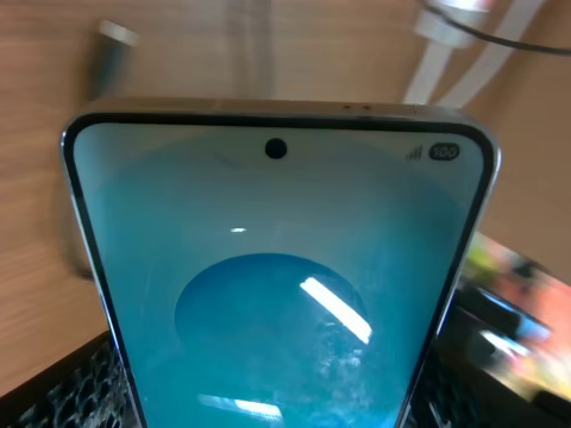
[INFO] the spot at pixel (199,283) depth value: 0.070 meters.
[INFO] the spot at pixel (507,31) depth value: 0.496 meters.
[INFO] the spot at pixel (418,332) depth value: 0.076 meters.
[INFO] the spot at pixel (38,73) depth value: 0.160 meters.
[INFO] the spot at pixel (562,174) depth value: 0.667 meters.
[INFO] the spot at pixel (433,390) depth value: 0.082 meters.
